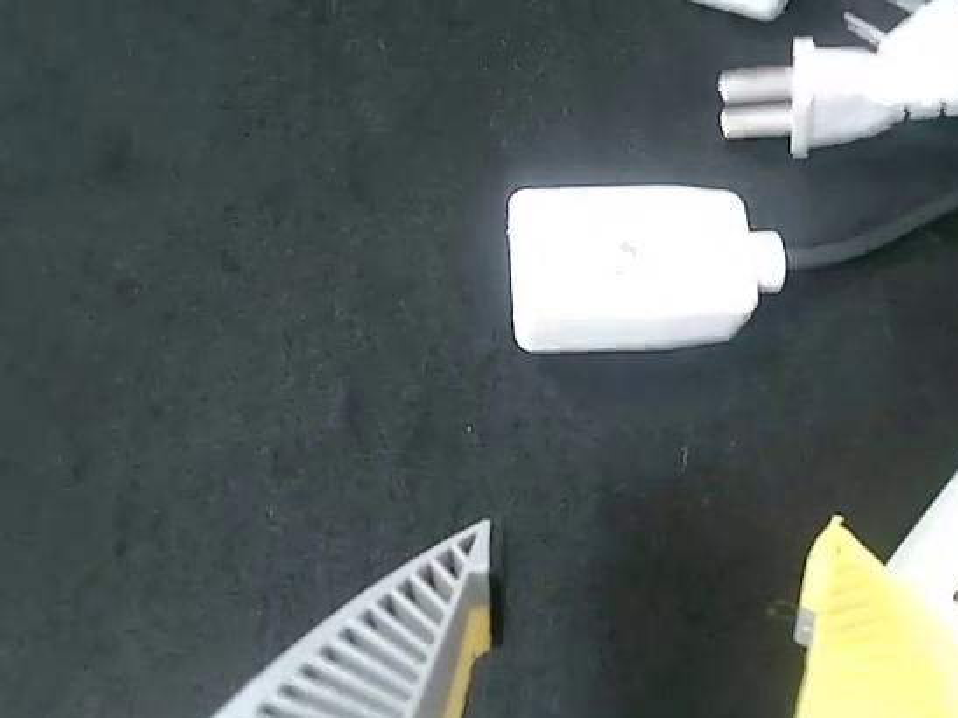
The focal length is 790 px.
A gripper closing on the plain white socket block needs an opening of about 3.4cm.
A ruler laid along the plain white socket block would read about 5.7cm.
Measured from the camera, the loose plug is 17.0cm away.
